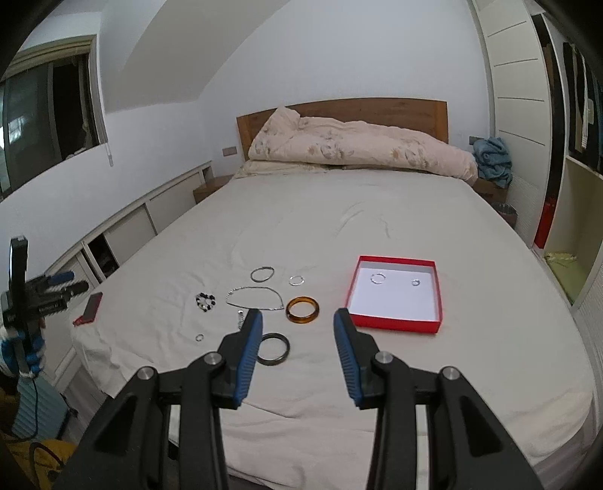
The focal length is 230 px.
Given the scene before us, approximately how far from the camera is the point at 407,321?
1.311 feet

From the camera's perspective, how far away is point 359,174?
1.363 metres

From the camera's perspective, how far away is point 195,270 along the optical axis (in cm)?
72.8

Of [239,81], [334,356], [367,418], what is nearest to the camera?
[367,418]

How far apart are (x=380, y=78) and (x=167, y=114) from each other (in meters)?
1.835

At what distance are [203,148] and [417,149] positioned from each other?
2.000 m

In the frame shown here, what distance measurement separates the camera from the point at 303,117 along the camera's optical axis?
1.695m

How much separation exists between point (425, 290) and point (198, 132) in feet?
7.888

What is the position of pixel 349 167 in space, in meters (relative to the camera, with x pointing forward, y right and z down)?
(1.488, 0.351, -0.594)

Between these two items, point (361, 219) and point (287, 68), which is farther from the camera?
point (287, 68)

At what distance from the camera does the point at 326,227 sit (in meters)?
0.844

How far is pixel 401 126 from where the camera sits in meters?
1.541

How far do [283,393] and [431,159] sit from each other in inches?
58.34

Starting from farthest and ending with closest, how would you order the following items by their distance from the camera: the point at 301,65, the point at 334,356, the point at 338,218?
the point at 301,65, the point at 338,218, the point at 334,356

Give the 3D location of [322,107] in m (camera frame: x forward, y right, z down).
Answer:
(1.640, 0.196, -1.217)

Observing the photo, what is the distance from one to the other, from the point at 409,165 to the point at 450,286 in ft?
3.540

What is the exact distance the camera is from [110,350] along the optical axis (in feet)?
1.416

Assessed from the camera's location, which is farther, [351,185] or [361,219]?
[351,185]

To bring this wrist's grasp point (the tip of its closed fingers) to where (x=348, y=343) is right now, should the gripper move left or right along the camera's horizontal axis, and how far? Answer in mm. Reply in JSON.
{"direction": "right", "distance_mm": 20}

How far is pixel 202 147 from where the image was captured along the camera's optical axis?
2088 millimetres

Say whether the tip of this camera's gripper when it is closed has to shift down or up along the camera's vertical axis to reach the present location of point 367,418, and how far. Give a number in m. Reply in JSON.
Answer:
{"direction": "down", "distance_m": 0.227}

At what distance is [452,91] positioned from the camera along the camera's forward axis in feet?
4.017

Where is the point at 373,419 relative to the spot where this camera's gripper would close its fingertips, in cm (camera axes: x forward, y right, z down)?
(16.0, 11.9, 22.7)

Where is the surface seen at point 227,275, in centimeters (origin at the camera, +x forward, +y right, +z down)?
(68.2, -21.7, 6.3)

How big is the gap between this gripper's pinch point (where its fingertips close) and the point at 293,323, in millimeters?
383

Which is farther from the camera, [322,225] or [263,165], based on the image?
[263,165]

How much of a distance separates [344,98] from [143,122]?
5.406 feet
